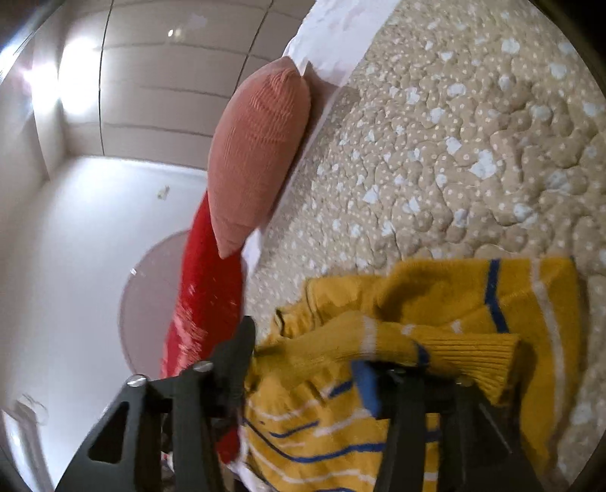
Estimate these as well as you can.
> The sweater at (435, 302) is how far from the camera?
Roughly 10.7 centimetres
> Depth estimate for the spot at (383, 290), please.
Roughly 12.7 centimetres
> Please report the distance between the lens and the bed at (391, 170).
Roughly 16.5 centimetres
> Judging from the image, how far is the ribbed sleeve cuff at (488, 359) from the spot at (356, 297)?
Roughly 10.3 centimetres
